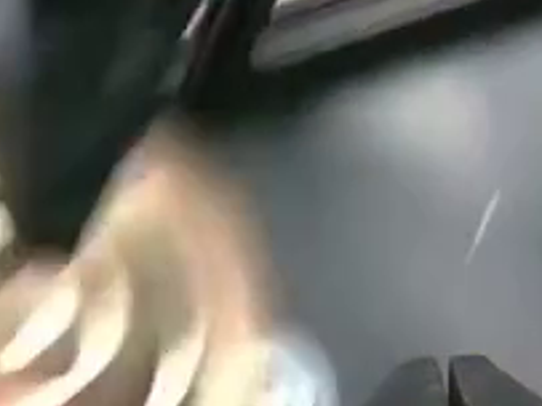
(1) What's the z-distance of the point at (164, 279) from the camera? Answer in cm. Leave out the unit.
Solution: 16.1
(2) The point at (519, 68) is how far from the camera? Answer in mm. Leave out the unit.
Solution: 365
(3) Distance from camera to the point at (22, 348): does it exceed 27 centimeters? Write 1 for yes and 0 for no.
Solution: 0
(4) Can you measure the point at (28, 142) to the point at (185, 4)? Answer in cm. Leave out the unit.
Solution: 3.9
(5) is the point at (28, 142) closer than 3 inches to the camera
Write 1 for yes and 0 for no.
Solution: 0
